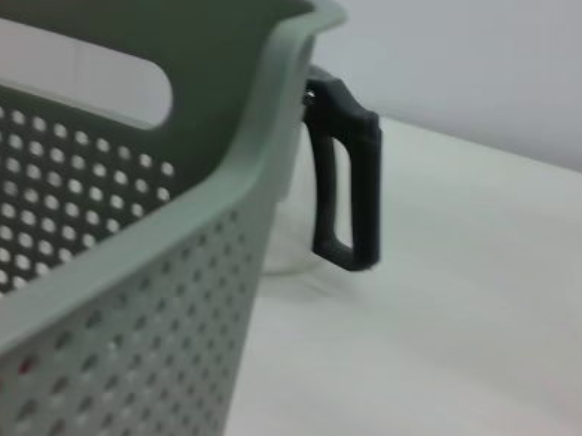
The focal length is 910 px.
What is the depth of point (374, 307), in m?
0.52
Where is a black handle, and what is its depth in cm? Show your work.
Location: (334, 115)
Endpoints: (342, 82), (342, 267)
Size in the image = 267 − 82 = 185 px
Actual size ≈ 10.3 cm
Distance = focal length × actual size ÷ size in the image = 910 × 10.3 ÷ 185 = 50.7 cm
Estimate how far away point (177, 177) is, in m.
0.34
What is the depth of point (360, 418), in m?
0.41
